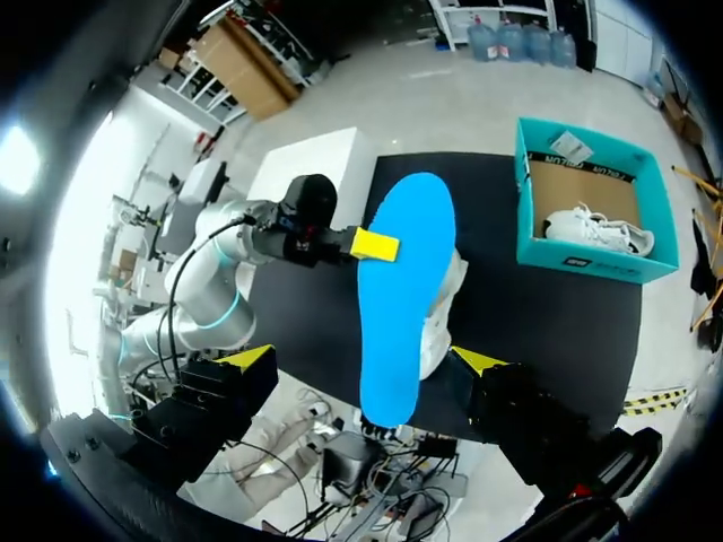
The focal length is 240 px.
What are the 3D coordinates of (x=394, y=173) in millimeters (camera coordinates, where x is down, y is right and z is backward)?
(-267, 89, -645)

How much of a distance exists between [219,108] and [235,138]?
1.306 meters

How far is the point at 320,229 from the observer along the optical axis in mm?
251

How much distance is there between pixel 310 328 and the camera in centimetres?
64.4

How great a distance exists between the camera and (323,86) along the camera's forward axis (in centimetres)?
241.7

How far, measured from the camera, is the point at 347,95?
212.5cm

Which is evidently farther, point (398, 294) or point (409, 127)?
point (409, 127)

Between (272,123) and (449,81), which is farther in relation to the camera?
(272,123)

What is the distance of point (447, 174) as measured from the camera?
57.0cm

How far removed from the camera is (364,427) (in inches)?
42.02

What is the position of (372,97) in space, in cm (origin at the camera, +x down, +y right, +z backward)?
(-166.5, 8.6, -193.5)

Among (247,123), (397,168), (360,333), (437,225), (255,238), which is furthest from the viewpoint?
(247,123)

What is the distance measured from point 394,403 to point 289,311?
1.797ft

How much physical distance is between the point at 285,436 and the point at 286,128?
3.069 meters

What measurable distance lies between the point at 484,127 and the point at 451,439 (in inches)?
76.92

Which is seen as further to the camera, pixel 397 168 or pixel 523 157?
pixel 397 168

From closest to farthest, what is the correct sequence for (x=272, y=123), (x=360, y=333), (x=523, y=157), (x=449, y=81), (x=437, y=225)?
(x=437, y=225) → (x=523, y=157) → (x=360, y=333) → (x=449, y=81) → (x=272, y=123)

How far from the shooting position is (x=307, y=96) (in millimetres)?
2510

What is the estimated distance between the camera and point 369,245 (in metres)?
0.216

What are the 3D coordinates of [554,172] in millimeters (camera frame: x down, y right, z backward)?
(-237, 479, -424)

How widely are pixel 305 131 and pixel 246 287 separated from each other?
5.680 ft

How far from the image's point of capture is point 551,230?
0.370 metres

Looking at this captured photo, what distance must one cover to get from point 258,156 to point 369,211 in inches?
105.64
